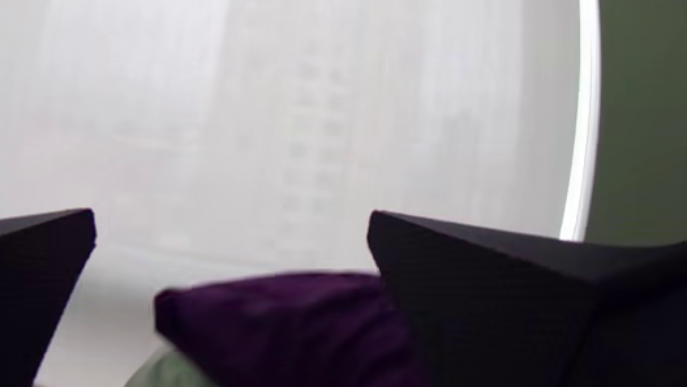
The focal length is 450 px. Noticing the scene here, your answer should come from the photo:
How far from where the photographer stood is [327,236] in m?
0.623

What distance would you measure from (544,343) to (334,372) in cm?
22.7

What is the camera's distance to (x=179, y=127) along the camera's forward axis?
0.556 metres

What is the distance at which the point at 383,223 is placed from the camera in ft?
0.350

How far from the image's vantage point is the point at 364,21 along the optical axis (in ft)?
1.952

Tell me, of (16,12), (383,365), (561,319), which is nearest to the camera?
(561,319)

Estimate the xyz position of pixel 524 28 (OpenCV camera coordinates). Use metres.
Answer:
(0.310, -0.249, 0.659)

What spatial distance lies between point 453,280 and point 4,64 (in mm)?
664

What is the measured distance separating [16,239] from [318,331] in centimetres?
24.2

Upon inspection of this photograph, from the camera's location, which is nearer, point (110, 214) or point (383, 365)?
point (383, 365)

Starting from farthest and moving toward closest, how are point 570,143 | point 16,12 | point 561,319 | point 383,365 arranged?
point 570,143 > point 16,12 > point 383,365 > point 561,319

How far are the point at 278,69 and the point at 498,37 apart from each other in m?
0.353

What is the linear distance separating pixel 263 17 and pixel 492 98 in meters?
0.364

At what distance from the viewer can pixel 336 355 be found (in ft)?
0.891

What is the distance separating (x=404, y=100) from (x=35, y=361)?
598 mm

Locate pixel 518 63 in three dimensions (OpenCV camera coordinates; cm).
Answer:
(28.9, -19.1, 66.3)

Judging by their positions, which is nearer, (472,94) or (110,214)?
(110,214)

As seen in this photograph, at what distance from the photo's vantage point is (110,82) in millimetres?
525

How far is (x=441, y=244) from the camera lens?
3.31 inches

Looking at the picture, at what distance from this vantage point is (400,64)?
24.26 inches

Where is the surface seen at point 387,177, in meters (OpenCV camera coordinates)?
(0.063, -0.021, 0.634)

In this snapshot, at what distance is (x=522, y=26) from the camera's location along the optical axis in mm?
657

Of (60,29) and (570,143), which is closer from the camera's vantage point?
(60,29)
